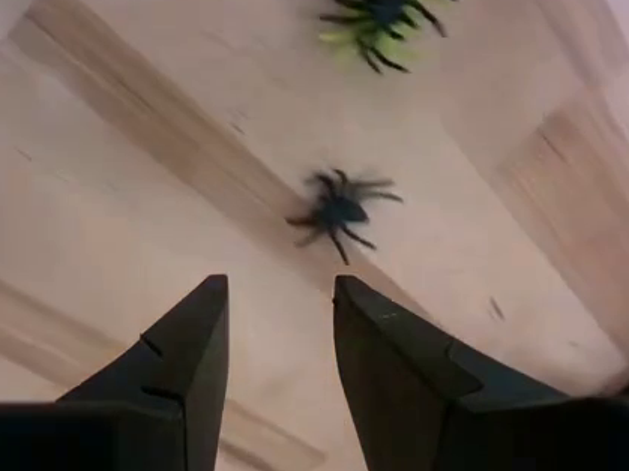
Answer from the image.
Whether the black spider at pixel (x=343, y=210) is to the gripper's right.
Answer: yes
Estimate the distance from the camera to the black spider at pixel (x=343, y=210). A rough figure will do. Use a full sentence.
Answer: Seen from the camera, the black spider at pixel (x=343, y=210) lies at a depth of 6 in.
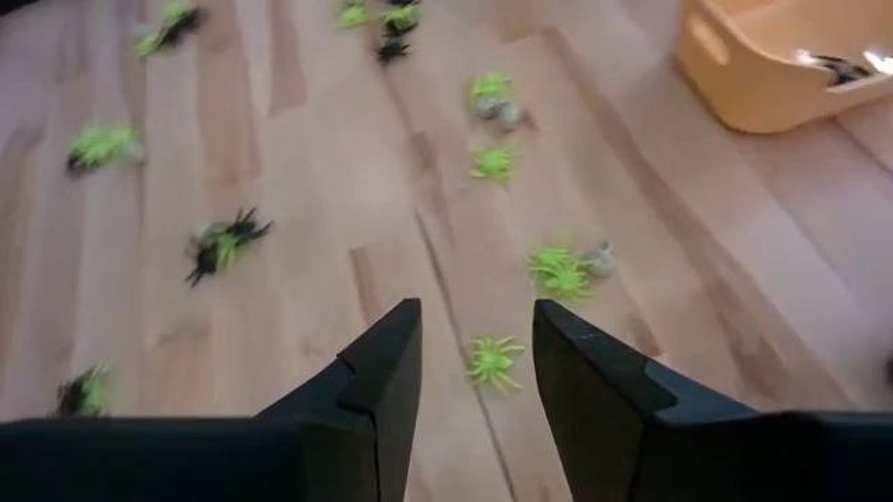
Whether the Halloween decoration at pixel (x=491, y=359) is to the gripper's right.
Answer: yes
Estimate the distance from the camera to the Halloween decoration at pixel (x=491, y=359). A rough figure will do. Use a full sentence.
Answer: Seen from the camera, the Halloween decoration at pixel (x=491, y=359) lies at a depth of 9 in.
